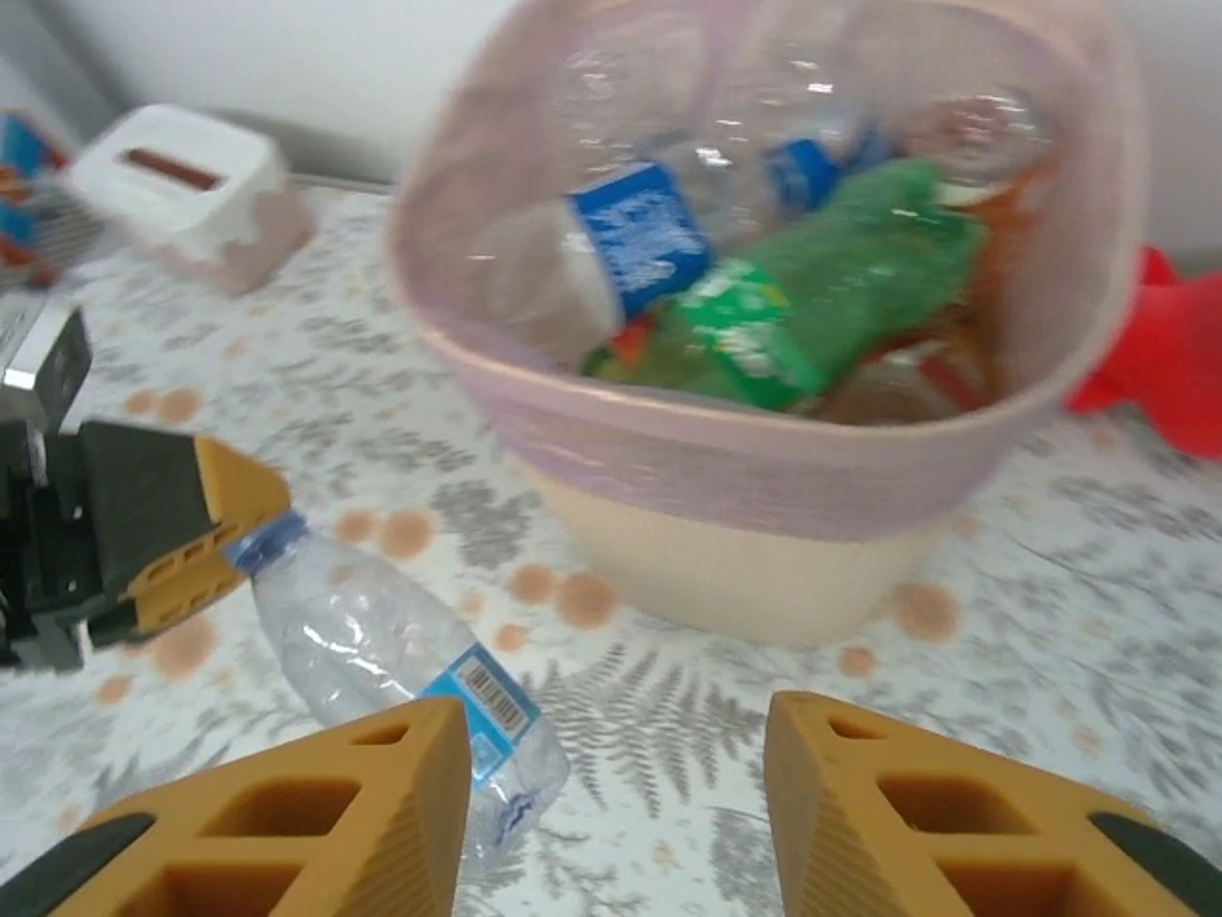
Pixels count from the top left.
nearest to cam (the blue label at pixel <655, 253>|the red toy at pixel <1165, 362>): the blue label
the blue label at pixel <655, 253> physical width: 4.0 centimetres
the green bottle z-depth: 26.2 centimetres
